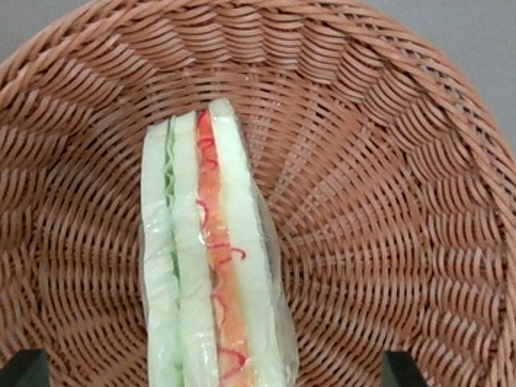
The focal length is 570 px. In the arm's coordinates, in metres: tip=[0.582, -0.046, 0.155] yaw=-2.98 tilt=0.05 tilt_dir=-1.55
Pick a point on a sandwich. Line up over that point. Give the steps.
Sandwich: at (207, 285)
Going straight down, the gripper lands at: (226, 309)
Error right in the image ≈ -0.007 m
Error up in the image ≈ 0.007 m
Image right, in the arm's axes = (cos(yaw), sin(yaw)) = (cos(-2.98), sin(-2.98)) = (-0.987, -0.161)
Image up, in the arm's axes = (-sin(yaw), cos(yaw)) = (0.161, -0.987)
Move = error right × image right + error up × image up = -0.007 × (-0.987, -0.161) + 0.007 × (0.161, -0.987) = (0.008, -0.006) m
Target = tip + move = (0.582, -0.046) + (0.008, -0.006) = (0.590, -0.052) m
Length of the move = √(0.008² + (-0.006)²) = 0.010 m
Lined up to begin with (within 0.02 m)? 0.010 < 0.02, so yes
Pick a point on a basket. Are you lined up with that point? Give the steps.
Basket: at (403, 259)
Going straight down, the gripper lands at: (226, 309)
Error right in the image ≈ 0.091 m
Error up in the image ≈ -0.009 m (measured in the arm's xy plane; from this camera angle, the point appears above the landing spot)
Image right, in the arm's axes = (cos(yaw), sin(yaw)) = (cos(-2.98), sin(-2.98)) = (-0.987, -0.161)
Image up, in the arm's axes = (-sin(yaw), cos(yaw)) = (0.161, -0.987)
Move = error right × image right + error up × image up = 0.091 × (-0.987, -0.161) + (-0.009) × (0.161, -0.987) = (-0.091, -0.006) m
Target = tip + move = (0.582, -0.046) + (-0.091, -0.006) = (0.491, -0.052) m
Length of the move = √((-0.091)² + (-0.006)²) = 0.091 m
Lined up (within 0.02 m)? 0.091 ≥ 0.02, so no
